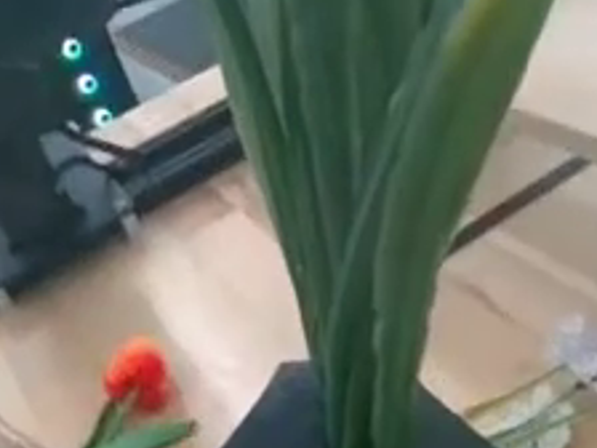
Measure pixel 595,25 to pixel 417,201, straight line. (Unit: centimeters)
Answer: ~31.7 centimeters
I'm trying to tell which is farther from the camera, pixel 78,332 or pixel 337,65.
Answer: pixel 78,332
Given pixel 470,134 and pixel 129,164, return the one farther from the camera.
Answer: pixel 129,164
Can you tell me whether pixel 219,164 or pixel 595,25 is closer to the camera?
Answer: pixel 595,25
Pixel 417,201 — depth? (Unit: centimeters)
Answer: ~8.0 centimeters
